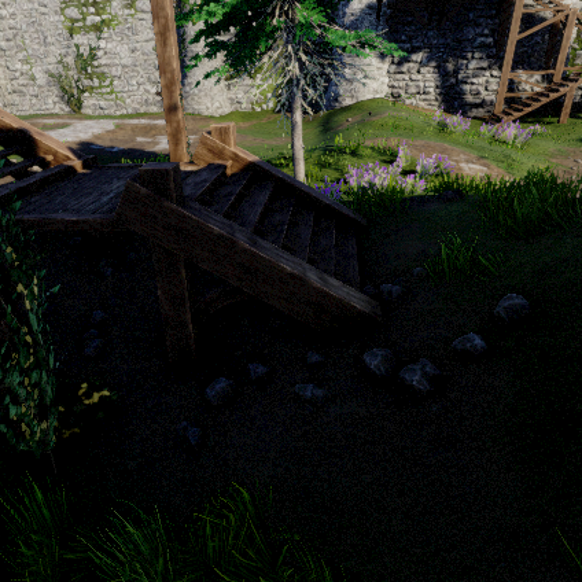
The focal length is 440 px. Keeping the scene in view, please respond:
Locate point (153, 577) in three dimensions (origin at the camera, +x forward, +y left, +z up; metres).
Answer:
(3.11, 1.01, -2.08)

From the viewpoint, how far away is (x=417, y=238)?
659 cm

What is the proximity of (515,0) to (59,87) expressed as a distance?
27564mm

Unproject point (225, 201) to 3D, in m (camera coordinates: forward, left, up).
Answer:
(5.86, 0.91, 1.22)

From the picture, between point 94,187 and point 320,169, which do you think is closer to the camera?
point 94,187

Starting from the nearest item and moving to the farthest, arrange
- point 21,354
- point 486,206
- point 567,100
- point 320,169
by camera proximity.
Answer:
point 21,354 < point 486,206 < point 320,169 < point 567,100

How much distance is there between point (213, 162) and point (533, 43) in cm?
2359

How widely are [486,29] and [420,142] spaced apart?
12077mm

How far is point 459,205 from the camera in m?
7.56

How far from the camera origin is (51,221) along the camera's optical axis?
501cm

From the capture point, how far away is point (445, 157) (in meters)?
14.9

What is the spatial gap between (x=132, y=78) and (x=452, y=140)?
73.4ft

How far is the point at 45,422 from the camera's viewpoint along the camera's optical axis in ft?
13.7

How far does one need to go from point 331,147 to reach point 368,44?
598cm

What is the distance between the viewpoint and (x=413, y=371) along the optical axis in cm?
387

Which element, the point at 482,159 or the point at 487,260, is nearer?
the point at 487,260

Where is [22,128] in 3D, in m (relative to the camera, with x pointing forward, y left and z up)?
(7.32, 4.84, 2.94)

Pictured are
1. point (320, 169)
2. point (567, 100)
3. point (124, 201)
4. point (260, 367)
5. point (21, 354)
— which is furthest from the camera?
point (567, 100)

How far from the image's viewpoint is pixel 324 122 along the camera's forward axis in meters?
24.2

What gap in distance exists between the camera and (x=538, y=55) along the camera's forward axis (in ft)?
78.5

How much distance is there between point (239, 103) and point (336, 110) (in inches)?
301

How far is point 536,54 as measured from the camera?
23917 millimetres
